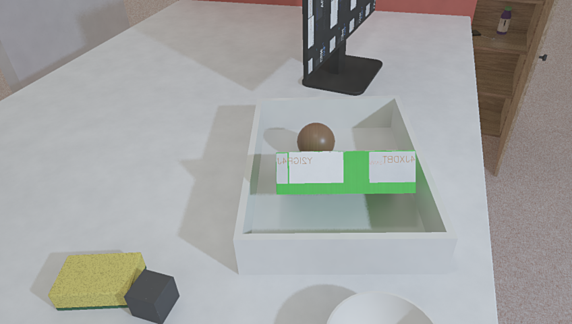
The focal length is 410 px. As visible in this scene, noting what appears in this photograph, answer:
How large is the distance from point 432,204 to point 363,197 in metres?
0.133

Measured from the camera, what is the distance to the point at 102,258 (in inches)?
23.15

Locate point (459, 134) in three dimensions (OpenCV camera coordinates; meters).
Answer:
(0.369, -0.058, 0.869)

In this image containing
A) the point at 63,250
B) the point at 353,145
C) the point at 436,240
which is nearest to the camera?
the point at 436,240

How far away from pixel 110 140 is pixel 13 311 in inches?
16.57

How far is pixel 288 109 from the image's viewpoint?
0.874 meters

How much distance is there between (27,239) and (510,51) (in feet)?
6.784

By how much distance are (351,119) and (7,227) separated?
676 millimetres

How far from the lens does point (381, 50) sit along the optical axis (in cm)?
124.8

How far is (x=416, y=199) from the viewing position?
69.8 centimetres

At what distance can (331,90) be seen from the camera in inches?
40.98

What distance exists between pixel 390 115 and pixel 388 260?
1.297 ft

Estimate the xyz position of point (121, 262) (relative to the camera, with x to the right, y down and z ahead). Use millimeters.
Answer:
(-233, 143, 581)

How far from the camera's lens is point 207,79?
3.700 feet

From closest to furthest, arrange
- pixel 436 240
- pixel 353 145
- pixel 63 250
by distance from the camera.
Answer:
pixel 436 240, pixel 63 250, pixel 353 145

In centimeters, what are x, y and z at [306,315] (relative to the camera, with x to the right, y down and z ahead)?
(2.7, 20.4, 54.3)

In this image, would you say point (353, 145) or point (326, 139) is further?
point (353, 145)

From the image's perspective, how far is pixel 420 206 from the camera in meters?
0.675

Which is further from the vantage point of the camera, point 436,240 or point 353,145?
point 353,145

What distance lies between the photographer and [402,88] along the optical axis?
1.047 m

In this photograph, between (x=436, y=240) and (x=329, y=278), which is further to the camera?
(x=329, y=278)

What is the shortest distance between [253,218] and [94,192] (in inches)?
12.34

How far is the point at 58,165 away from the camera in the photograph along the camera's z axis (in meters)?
0.836
